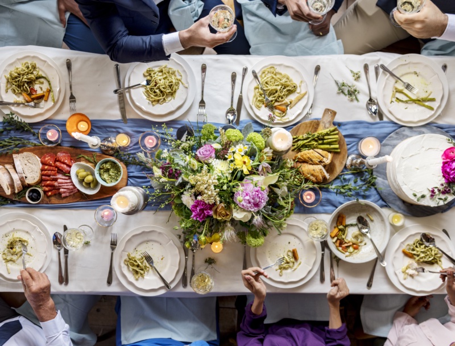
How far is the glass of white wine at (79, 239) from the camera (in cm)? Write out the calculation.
Opposite edges: (62, 237), (93, 237)
Physical span across the view ≈ 16.5 cm
Span in pixels = 93 - 62 = 31 px
Focal length ≈ 340 px
Depth = focal length * physical span / span in pixels = 340 * 16.5 / 31 = 181.0 cm
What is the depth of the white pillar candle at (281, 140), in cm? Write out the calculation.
Opposite edges: (281, 127), (281, 153)
Physical span across the view ≈ 11.5 cm
Span in pixels = 153 - 127 = 26 px
Depth = focal length * physical span / span in pixels = 340 * 11.5 / 26 = 150.4 cm
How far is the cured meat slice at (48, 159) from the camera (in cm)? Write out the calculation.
Opposite edges: (40, 159), (55, 159)
Physical span across the view ≈ 8.0 cm
Span in pixels = 55 - 40 = 15 px
Depth = focal length * physical span / span in pixels = 340 * 8.0 / 15 = 181.3 cm
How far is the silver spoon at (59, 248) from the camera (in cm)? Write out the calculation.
Opposite edges: (56, 231), (61, 284)
Physical span across the view ≈ 28.8 cm
Span in pixels = sqrt((61 - 56)^2 + (284 - 231)^2) = 53 px
Depth = focal length * physical span / span in pixels = 340 * 28.8 / 53 = 184.8 cm
